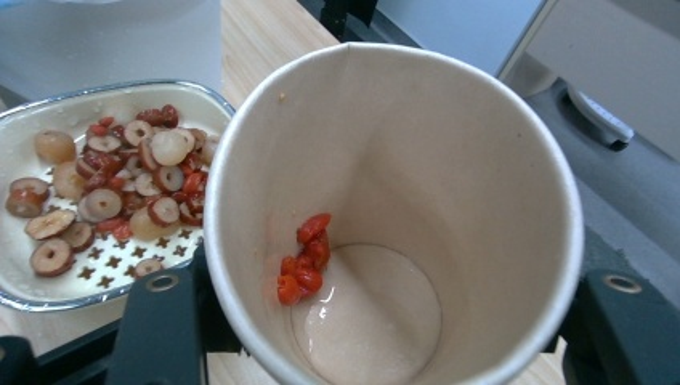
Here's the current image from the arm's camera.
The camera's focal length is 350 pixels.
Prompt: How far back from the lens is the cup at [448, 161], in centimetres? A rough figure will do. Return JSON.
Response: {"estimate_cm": 12}

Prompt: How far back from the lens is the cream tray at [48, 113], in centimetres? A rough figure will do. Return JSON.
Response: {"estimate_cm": 21}

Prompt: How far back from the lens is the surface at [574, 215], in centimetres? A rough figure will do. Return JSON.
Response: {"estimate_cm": 7}

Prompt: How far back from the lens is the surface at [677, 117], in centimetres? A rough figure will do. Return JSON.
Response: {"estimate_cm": 105}

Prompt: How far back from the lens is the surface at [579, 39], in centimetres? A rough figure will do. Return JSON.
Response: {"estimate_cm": 118}

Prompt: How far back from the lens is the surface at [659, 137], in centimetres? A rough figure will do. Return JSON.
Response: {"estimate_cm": 110}

